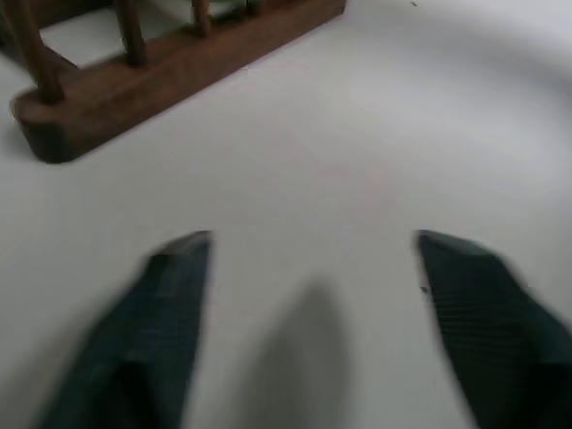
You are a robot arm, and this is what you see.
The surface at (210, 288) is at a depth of 0.119 m.
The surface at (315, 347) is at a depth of 0.114 m.
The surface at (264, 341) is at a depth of 0.113 m.
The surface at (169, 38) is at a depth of 0.168 m.
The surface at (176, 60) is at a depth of 0.159 m.
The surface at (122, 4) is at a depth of 0.133 m.
